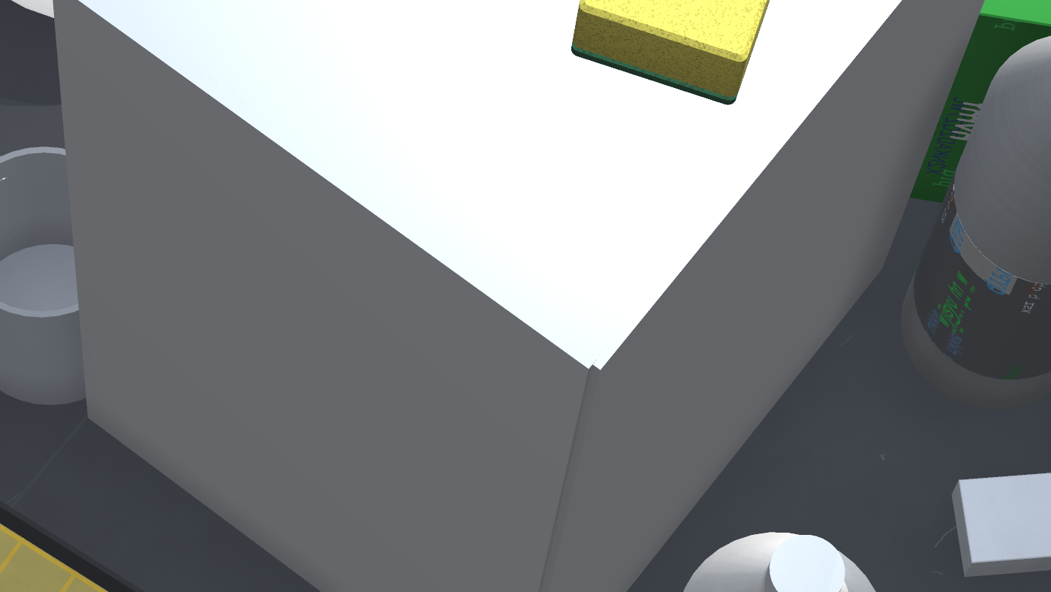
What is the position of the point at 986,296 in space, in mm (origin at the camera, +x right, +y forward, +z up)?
(212, 1840, 0)

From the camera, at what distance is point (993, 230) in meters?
1.787

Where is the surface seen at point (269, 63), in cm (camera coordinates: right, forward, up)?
(-9.5, 149.5, 8.7)

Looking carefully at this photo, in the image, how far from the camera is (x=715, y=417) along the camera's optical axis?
1.792 metres

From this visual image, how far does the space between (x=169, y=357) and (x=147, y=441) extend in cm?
12.9

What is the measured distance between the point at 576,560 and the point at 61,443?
325mm

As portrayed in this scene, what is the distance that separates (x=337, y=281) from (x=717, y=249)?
15.1 cm

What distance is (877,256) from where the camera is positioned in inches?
76.11

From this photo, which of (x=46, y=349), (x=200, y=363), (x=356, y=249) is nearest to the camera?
(x=356, y=249)

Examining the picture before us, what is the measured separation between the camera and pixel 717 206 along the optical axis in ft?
4.871

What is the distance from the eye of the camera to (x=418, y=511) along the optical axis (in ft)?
5.595

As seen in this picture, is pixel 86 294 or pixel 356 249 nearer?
pixel 356 249

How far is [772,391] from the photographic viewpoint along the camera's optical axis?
1908 millimetres

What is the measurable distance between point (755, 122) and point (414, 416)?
209 mm

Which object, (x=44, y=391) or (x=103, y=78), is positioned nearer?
(x=103, y=78)

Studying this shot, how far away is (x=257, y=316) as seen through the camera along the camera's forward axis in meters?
1.645

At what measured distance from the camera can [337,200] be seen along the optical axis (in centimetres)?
148.6

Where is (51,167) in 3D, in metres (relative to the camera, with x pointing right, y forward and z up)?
(-0.221, 1.865, 0.060)

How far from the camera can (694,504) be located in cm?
191.8

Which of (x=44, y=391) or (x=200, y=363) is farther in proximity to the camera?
(x=44, y=391)

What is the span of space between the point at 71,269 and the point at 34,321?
12.2 centimetres

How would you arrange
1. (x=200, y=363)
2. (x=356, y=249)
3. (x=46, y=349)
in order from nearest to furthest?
1. (x=356, y=249)
2. (x=200, y=363)
3. (x=46, y=349)

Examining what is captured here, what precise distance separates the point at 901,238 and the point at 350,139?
1.832 ft
